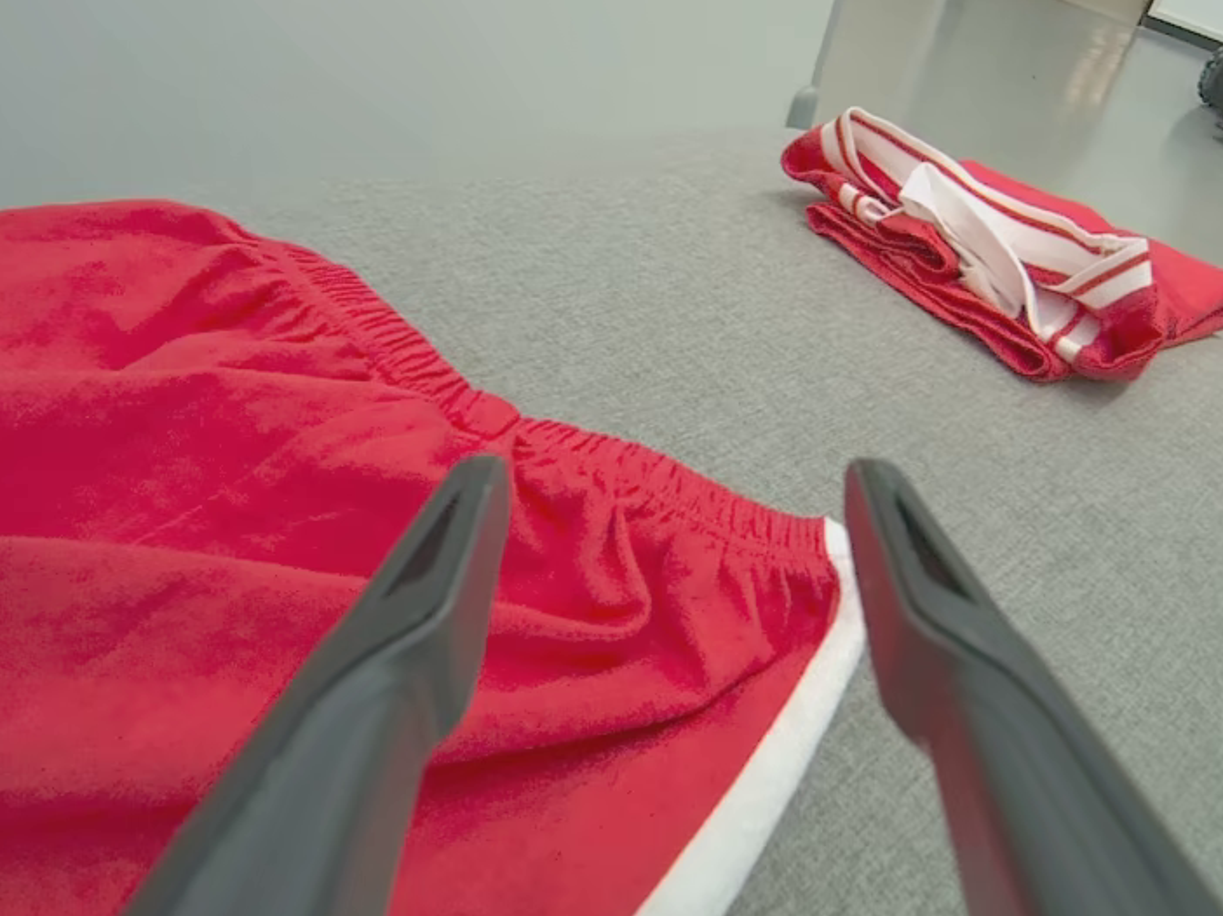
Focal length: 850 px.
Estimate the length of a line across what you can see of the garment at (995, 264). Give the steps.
Real size ≈ 19.1 cm
Edge pixels: (782, 168), (1171, 344)
Apparent size = √((1171 − 782)² + (344 − 168)²) = 427 px
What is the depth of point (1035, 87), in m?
2.684
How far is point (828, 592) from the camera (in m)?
0.186
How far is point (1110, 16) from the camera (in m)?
3.760
